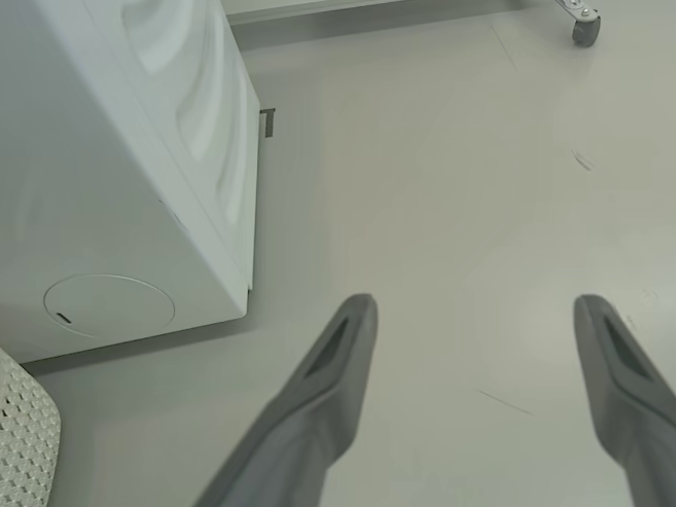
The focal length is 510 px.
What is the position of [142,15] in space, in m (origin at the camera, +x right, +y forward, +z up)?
(-0.160, 0.483, 0.198)

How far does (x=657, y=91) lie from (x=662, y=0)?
349mm

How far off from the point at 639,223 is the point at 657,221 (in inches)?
0.95

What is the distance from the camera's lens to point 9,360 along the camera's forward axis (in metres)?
0.487

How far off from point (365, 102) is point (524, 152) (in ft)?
0.954

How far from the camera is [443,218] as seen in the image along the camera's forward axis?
0.651 metres

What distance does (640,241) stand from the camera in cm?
55.2

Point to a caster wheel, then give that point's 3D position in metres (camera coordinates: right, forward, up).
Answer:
[586, 27], at (0.429, 0.848, 0.401)

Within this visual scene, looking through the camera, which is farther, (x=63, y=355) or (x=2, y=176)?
(x=63, y=355)

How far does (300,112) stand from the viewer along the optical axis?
0.886 m

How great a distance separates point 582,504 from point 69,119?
0.480 m

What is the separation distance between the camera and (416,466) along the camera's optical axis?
1.425 feet

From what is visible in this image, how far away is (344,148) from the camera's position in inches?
31.30

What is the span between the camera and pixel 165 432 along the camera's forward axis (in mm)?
521

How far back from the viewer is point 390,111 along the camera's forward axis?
33.21 inches

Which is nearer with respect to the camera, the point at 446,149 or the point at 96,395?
the point at 96,395

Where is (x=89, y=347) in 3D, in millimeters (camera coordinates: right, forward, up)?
(-250, 569, -97)
